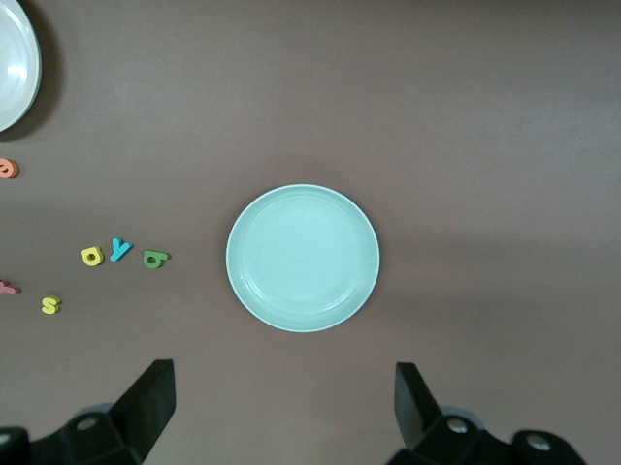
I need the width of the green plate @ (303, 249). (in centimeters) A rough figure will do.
Something like 20 cm.
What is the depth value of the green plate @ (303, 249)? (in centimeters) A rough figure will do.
Somewhere near 51 cm.
